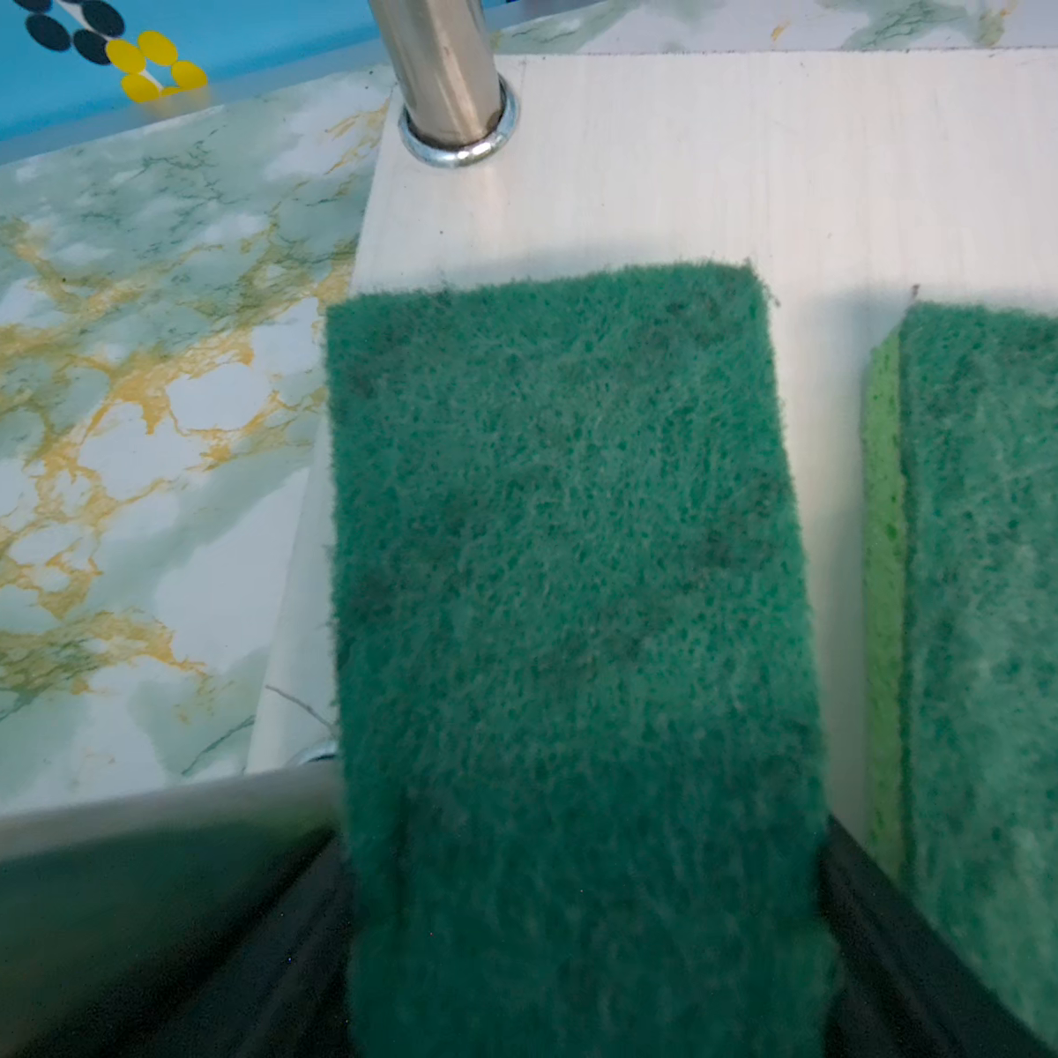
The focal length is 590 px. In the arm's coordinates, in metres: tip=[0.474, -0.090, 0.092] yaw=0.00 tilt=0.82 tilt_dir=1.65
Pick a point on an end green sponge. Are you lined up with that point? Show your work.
End green sponge: at (566, 596)
Where the gripper would land if lowered straight down: (606, 783)
Gap right in the image ≈ -0.001 m
Gap up in the image ≈ 0.032 m
Image right, in the arm's axes = (cos(yaw), sin(yaw)) = (cos(0.00), sin(0.00)) = (1.000, 0.000)
Image up, in the arm's axes = (-sin(yaw), cos(yaw)) = (0.000, 1.000)
Move = gap right × image right + gap up × image up = -0.001 × (1.000, 0.000) + 0.032 × (0.000, 1.000) = (-0.001, 0.032) m
Target = tip + move = (0.474, -0.090) + (-0.001, 0.032) = (0.473, -0.058) m
Distance to move = √((-0.001)² + 0.032²) = 0.032 m
Lined up (within 0.02 m)? 0.032 ≥ 0.02, so no
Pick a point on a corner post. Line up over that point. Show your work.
Corner post: at (447, 73)
Where the gripper would land if lowered straight down: (606, 783)
Gap right in the image ≈ -0.031 m
Gap up in the image ≈ 0.148 m
Image right, in the arm's axes = (cos(yaw), sin(yaw)) = (cos(0.00), sin(0.00)) = (1.000, 0.000)
Image up, in the arm's axes = (-sin(yaw), cos(yaw)) = (0.000, 1.000)
Move = gap right × image right + gap up × image up = -0.031 × (1.000, 0.000) + 0.148 × (0.000, 1.000) = (-0.031, 0.148) m
Target = tip + move = (0.474, -0.090) + (-0.031, 0.148) = (0.443, 0.058) m
Distance to move = √((-0.031)² + 0.148²) = 0.151 m
Already lined up (within 0.02 m)? 0.151 ≥ 0.02, so no
